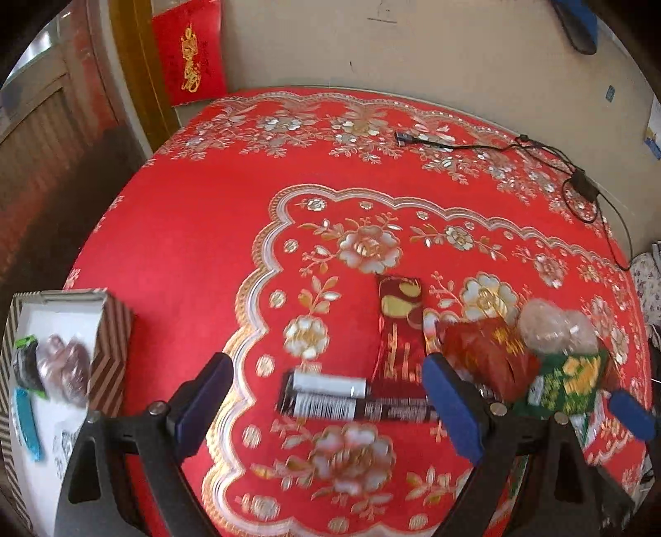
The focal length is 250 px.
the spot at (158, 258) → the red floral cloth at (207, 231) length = 4.9 centimetres.
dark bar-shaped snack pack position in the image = (355, 403)
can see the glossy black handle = No.
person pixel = Person not found.
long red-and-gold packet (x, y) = (401, 326)
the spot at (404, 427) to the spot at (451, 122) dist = 44.1 centimetres.
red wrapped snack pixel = (488, 355)
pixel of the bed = No bed in this image.
